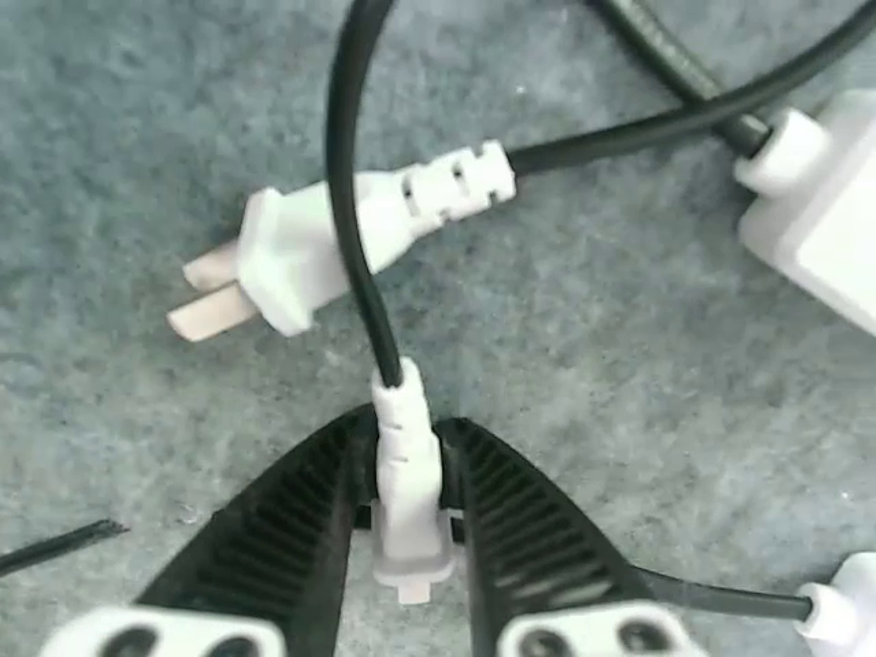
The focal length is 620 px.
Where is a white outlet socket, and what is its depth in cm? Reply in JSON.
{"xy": [821, 226], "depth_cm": 9.1}
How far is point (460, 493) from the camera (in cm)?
11.0
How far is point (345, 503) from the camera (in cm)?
10.5
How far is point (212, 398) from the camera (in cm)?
11.8
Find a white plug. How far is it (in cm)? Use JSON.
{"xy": [405, 513], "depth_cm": 10.6}
